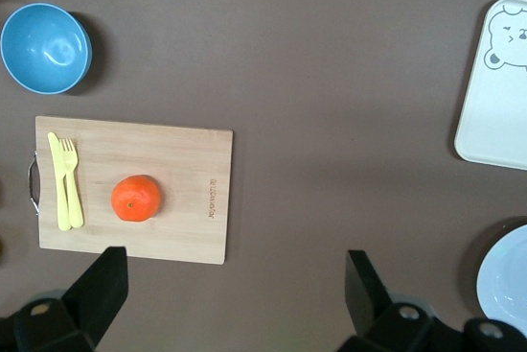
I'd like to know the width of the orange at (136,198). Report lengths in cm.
7.9 cm
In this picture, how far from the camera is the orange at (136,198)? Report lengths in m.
0.580 m
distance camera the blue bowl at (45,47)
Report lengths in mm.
589 mm
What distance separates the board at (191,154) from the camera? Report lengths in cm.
62.1 cm
